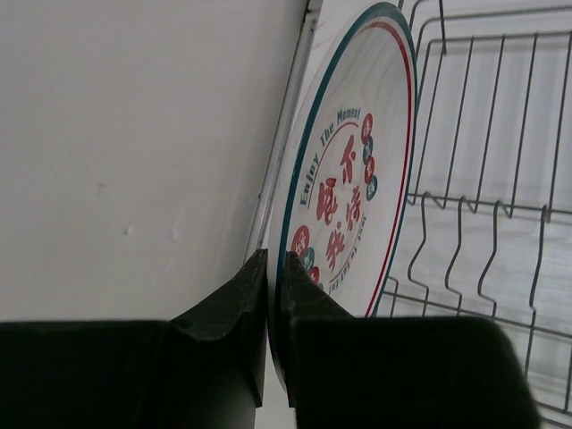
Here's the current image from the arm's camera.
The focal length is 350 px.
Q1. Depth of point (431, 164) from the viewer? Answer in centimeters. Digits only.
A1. 39

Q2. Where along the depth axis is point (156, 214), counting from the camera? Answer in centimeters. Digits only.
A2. 35

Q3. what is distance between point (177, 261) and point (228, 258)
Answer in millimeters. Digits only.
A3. 94

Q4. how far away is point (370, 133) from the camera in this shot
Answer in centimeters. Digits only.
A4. 21

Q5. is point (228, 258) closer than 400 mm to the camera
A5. No.

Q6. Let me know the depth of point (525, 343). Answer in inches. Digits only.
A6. 13

